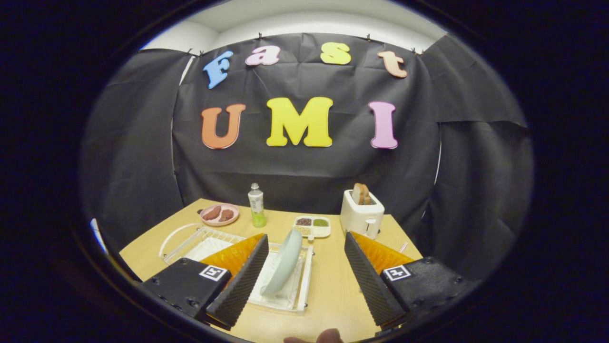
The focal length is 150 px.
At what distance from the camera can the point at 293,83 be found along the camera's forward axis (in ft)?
2.278

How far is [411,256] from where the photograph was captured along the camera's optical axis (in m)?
0.385

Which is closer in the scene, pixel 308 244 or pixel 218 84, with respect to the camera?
pixel 308 244

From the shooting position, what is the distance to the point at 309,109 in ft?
2.407

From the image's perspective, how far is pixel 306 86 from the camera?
70.0 cm

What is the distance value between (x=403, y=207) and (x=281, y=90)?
1.099 m

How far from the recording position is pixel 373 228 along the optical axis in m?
0.501

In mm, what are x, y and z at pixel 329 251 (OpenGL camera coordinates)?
(70, -302, -469)

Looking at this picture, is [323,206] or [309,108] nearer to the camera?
[309,108]

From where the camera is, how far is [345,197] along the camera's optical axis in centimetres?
62.8

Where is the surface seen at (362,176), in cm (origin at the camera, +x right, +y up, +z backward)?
(29.6, -0.7, -80.9)

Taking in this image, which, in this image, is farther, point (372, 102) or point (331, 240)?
point (372, 102)

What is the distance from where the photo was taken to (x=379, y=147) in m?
0.771

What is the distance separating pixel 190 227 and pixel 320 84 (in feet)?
3.411

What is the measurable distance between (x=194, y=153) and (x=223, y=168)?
0.260 metres

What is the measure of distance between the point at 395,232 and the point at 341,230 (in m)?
0.255

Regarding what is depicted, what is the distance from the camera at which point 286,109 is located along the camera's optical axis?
732 mm

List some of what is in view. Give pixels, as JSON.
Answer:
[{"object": "pale green round plate", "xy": [284, 267]}, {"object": "wooden table", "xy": [333, 295]}, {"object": "white wire dish rack", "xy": [305, 280]}]
